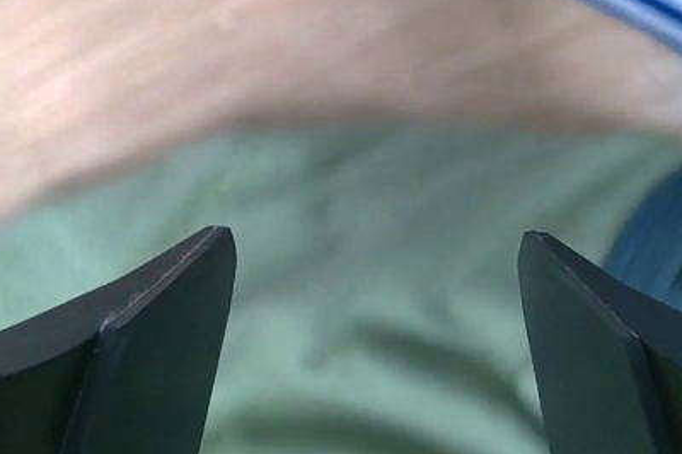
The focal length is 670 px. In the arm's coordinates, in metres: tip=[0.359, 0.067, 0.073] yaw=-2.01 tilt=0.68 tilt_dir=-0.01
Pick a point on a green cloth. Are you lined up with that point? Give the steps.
Green cloth: at (375, 446)
Spot straight below the gripper: (437, 179)
Offset right in the picture ≈ -0.020 m
Offset up in the picture ≈ -0.102 m
Picture right, in the arm's axes = (cos(yaw), sin(yaw)) = (cos(-2.01), sin(-2.01)) = (-0.425, -0.905)
Picture up, in the arm's axes = (-sin(yaw), cos(yaw)) = (0.905, -0.425)
Move = offset right × picture right + offset up × picture up = -0.020 × (-0.425, -0.905) + (-0.102) × (0.905, -0.425) = (-0.084, 0.061) m
New position = tip + move = (0.359, 0.067) + (-0.084, 0.061) = (0.275, 0.128) m
Distance to move = √((-0.084)² + 0.061²) = 0.104 m
Lined up (within 0.02 m)? 0.104 ≥ 0.02, so no
